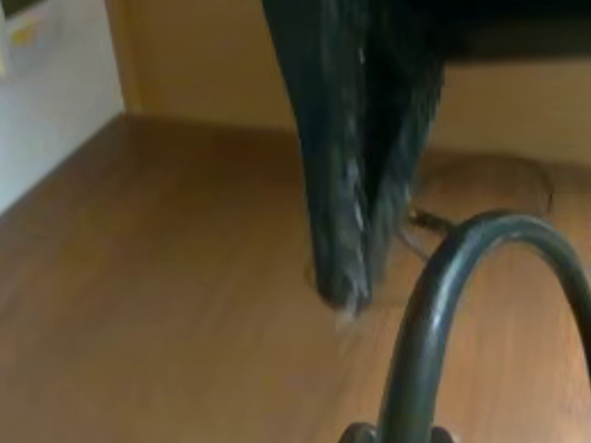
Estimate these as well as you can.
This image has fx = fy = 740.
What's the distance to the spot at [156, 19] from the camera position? 38.6 inches
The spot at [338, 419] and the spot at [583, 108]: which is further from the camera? the spot at [583, 108]
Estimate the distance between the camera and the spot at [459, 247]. 3.8 inches
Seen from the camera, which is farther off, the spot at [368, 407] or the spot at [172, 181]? the spot at [172, 181]
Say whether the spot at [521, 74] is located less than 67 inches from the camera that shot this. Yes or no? yes
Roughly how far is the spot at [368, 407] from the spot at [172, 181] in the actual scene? 16.4 inches
